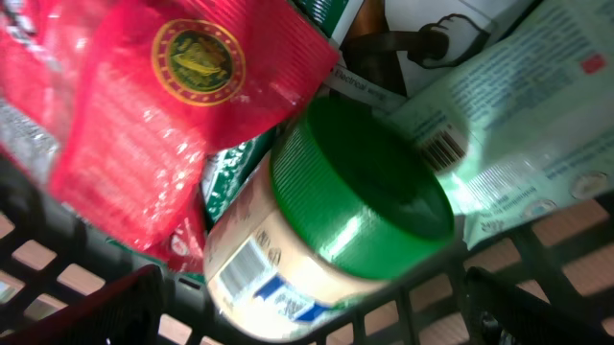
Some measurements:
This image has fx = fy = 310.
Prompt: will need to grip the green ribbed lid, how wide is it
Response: about 5.5 cm

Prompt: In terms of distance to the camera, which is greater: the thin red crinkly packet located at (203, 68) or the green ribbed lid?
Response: the thin red crinkly packet

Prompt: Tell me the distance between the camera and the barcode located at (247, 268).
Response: about 10.6 cm

